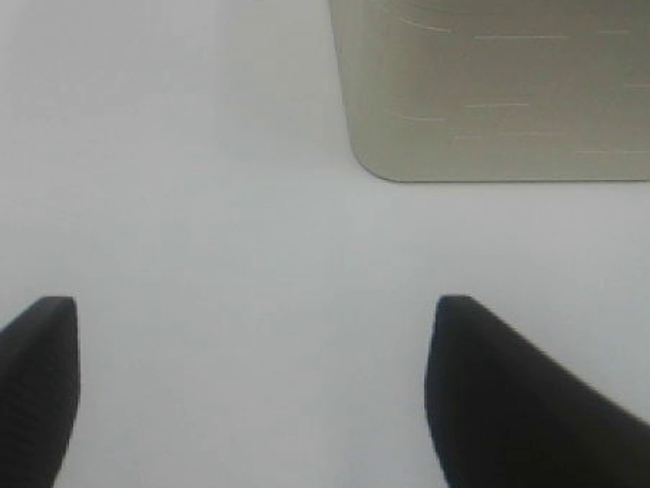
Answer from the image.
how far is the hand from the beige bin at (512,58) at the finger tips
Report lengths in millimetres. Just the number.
302
